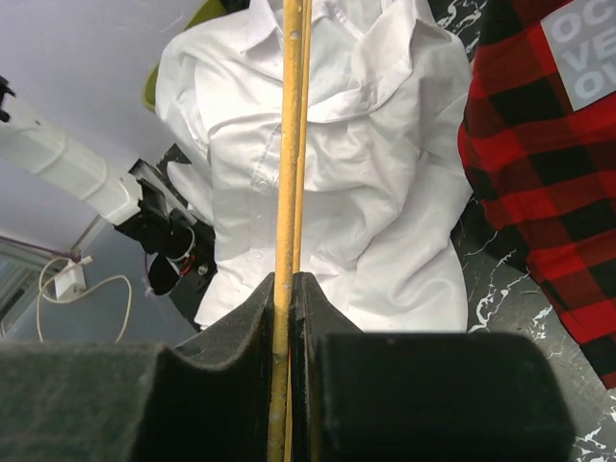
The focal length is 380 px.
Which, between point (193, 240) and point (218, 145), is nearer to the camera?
point (218, 145)

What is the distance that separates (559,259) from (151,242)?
21.10 inches

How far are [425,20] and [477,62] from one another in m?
0.163

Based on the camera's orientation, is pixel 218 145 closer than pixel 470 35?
Yes

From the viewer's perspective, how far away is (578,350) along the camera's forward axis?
350 mm

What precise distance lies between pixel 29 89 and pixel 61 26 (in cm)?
12.6

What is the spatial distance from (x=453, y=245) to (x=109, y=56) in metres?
0.710

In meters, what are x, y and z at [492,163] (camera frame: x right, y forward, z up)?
(0.153, 0.313, 0.059)

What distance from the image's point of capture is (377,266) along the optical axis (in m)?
0.448

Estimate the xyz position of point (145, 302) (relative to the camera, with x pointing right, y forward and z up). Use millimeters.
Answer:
(-286, 661, -119)

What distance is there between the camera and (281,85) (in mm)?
413

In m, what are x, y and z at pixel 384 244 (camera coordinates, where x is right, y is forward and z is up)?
(0.091, 0.454, -0.012)

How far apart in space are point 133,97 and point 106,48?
0.333 feet

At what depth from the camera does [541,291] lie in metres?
0.384

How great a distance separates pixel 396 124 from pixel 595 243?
0.721ft

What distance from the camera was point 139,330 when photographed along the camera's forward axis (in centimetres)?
64.2

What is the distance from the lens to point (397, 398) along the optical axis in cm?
3.5

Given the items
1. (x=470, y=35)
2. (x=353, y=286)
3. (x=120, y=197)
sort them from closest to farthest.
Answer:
1. (x=353, y=286)
2. (x=120, y=197)
3. (x=470, y=35)

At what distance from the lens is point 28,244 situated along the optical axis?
0.753 meters

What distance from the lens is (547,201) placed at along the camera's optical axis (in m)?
0.330

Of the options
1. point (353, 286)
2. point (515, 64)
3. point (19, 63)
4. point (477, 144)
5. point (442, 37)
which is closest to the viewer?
point (515, 64)

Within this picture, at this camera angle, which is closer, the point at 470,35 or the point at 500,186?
the point at 500,186

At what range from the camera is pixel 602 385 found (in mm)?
333
